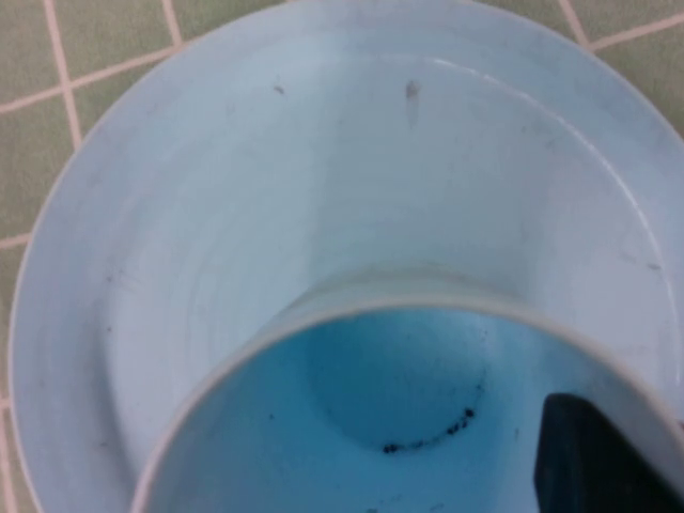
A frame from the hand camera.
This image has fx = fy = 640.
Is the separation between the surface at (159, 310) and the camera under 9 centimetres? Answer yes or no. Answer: No
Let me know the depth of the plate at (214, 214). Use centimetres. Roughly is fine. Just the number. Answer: 21
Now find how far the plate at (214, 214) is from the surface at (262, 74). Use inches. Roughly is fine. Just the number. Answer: 2
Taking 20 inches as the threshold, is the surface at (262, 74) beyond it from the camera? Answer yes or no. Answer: No
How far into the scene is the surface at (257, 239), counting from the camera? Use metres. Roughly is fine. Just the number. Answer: 0.20
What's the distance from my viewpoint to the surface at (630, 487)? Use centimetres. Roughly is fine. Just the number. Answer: 8
